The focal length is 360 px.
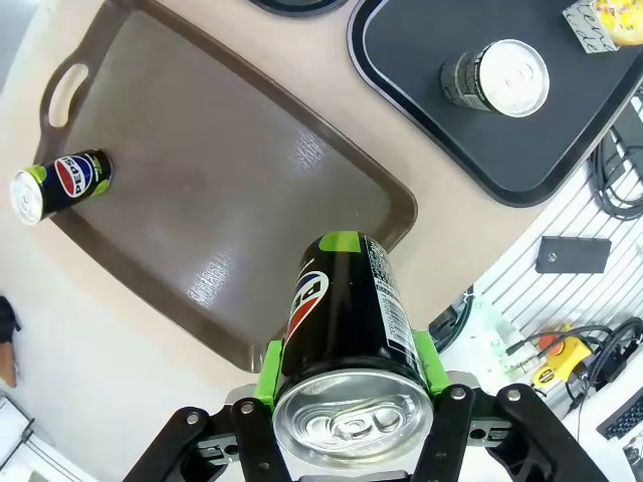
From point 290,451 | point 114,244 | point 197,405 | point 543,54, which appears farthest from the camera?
point 197,405

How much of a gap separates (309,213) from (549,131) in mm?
263

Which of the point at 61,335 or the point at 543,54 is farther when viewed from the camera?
the point at 61,335

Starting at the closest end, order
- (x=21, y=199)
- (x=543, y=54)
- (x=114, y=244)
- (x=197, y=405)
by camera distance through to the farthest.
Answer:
(x=21, y=199) < (x=543, y=54) < (x=114, y=244) < (x=197, y=405)

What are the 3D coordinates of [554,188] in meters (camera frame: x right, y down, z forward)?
(0.241, -0.060, 0.321)

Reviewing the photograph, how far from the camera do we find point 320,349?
108 mm

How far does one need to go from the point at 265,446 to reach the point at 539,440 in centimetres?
7.0

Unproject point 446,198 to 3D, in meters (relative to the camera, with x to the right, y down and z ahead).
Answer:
(0.125, -0.047, 0.346)

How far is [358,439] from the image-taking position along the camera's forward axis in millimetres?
106

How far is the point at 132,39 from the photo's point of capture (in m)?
0.298

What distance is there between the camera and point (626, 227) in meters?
0.481

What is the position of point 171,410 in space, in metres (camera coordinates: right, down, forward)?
(-0.246, 0.270, 0.522)

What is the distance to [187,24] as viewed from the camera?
28.6cm

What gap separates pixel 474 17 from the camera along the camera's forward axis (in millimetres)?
272

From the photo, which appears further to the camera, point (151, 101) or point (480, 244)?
point (480, 244)

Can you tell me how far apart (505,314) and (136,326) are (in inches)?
22.74

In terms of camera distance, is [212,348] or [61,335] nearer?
[212,348]

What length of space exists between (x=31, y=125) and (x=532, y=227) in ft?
2.374

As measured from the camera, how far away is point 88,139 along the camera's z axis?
0.344 metres

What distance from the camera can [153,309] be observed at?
1.418 ft

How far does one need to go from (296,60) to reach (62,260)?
0.401 meters

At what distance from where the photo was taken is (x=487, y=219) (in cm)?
35.0

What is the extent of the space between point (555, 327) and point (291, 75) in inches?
23.78
